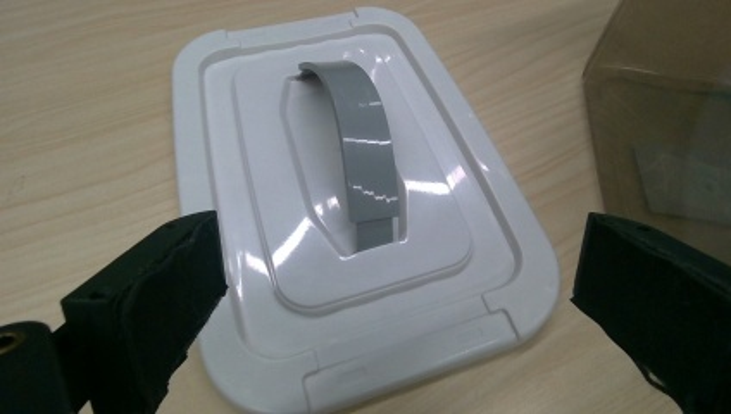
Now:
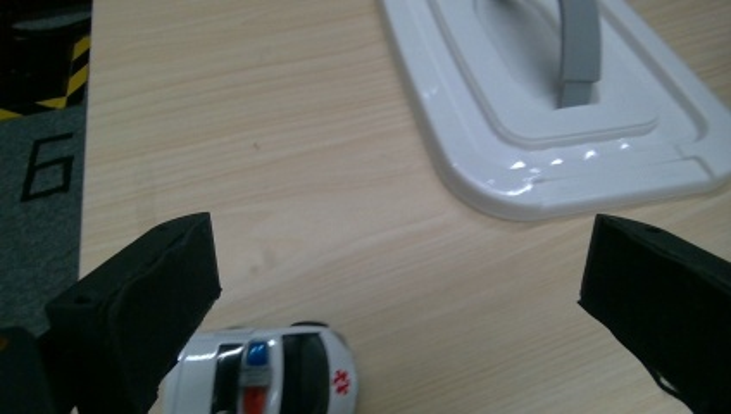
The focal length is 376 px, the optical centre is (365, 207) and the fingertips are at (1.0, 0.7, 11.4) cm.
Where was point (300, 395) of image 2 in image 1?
out of view
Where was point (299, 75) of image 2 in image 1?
[57, 217]
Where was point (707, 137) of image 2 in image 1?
[520, 275]
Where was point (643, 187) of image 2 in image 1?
[442, 359]
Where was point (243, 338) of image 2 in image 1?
out of view
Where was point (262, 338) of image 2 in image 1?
out of view
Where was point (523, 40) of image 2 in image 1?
[328, 148]
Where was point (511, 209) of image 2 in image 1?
out of view
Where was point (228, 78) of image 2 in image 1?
out of view
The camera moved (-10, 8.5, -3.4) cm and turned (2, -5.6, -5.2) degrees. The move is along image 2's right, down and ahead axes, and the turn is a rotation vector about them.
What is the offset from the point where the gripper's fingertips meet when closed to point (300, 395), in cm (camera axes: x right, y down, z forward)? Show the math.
In image 1: out of view, so can't triangulate
Estimated depth ≈ 11.9 cm
Right of the camera = (x - centre x) · depth / focal length = (300 - 365) · 11.9 / 376 = -2.1 cm
Down from the camera = (y - centre y) · depth / focal length = (395 - 207) · 11.9 / 376 = 6.0 cm
Offset = (right, down, depth) - fingertips = (-2.1, 6.0, 11.9) - (1.0, 0.7, 11.4) = (-3.1, 5.3, 0.5) cm
Between the fingers? no
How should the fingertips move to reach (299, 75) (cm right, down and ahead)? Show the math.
In image 1: (57, 217)
Lens distortion: small
Without the rotation = (57, 217) rotated by (-2, 5.6, 5.2) degrees = (114, 205)
Disparity in x = 114 - 299 = -185 px
Pixels from centre = 114 - 365 = -251 px
Depth = (focal length · move right - pixels from centre · move ahead) / disparity = (376 · (-10) - (-251) · (-3.4)) / (-185) = (-3760 - 853.4) / (-185) = -4613.4 / (-185) = 24.9 cm
Right of the camera = (x - centre x) · depth / focal length = (299 - 365) · 24.9 / 376 = -4.4 cm
Down from the camera = (y - centre y) · depth / focal length = (75 - 207) · 24.9 / 376 = -8.7 cm
Offset = (right, down, depth) - fingertips = (-4.4, -8.7, 24.9) - (1.0, 0.7, 11.4) = (-5.4, -9.4, 13.5) cm
Between the fingers? no
